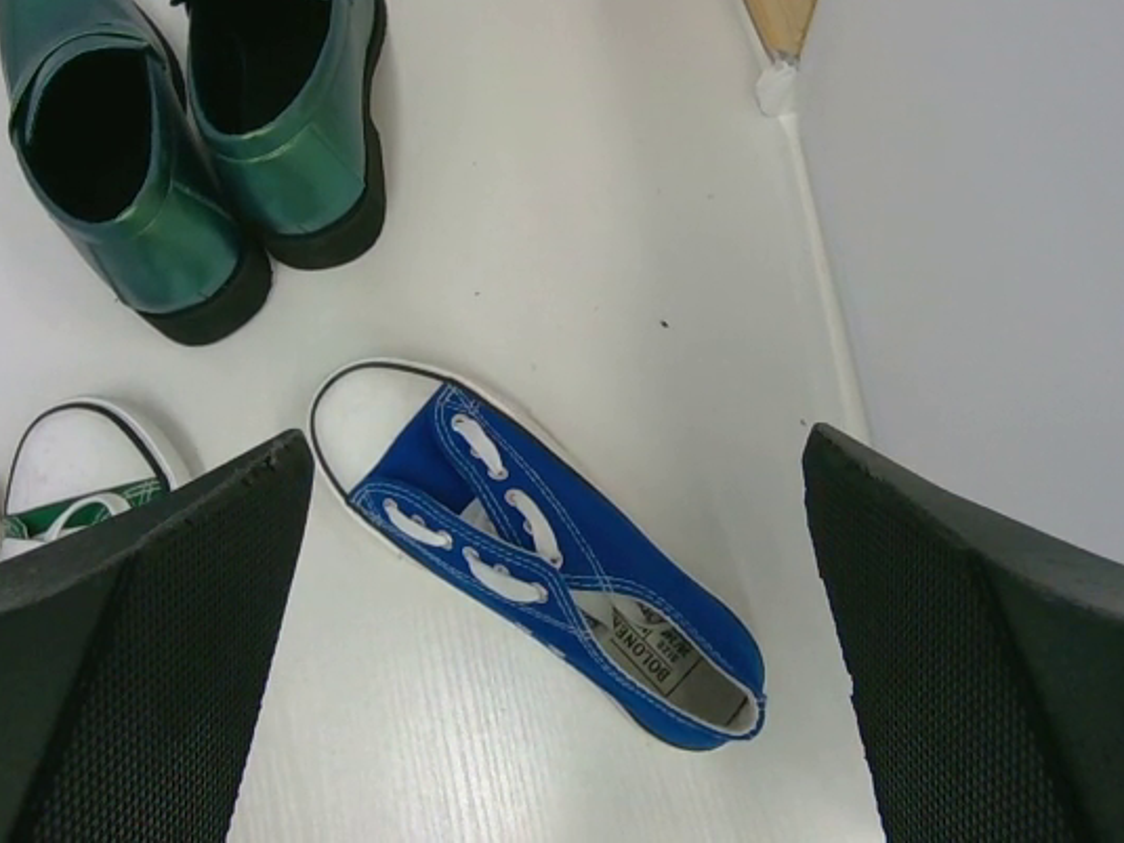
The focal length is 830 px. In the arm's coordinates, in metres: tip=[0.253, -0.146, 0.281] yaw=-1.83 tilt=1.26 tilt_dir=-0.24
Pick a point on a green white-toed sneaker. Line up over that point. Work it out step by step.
Green white-toed sneaker: at (93, 459)
Where the gripper would land: (585, 574)
Offset right in the picture: about -0.236 m
Offset up in the picture: about 0.055 m
Picture right, in the arm's axes = (cos(yaw), sin(yaw)) = (cos(-1.83), sin(-1.83)) = (-0.256, -0.967)
Picture up, in the arm's axes = (-sin(yaw), cos(yaw)) = (0.967, -0.256)
Move = offset right * picture right + offset up * picture up = -0.236 * (-0.256, -0.967) + 0.055 * (0.967, -0.256) = (0.114, 0.214) m
Goal = tip + move = (0.253, -0.146) + (0.114, 0.214) = (0.367, 0.068) m
Distance to move = sqrt(0.114^2 + 0.214^2) = 0.242 m
Lined up already (within 0.02 m)? 0.242 >= 0.02, so no
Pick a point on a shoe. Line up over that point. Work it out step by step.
Shoe: at (452, 476)
Where the gripper would land: (585, 574)
Offset right in the picture: about -0.061 m
Offset up in the picture: about 0.045 m
Picture right, in the arm's axes = (cos(yaw), sin(yaw)) = (cos(-1.83), sin(-1.83)) = (-0.256, -0.967)
Picture up, in the arm's axes = (-sin(yaw), cos(yaw)) = (0.967, -0.256)
Move = offset right * picture right + offset up * picture up = -0.061 * (-0.256, -0.967) + 0.045 * (0.967, -0.256) = (0.059, 0.047) m
Goal = tip + move = (0.253, -0.146) + (0.059, 0.047) = (0.312, -0.099) m
Distance to move = sqrt(0.059^2 + 0.047^2) = 0.075 m
Lined up already (within 0.02 m)? 0.075 >= 0.02, so no
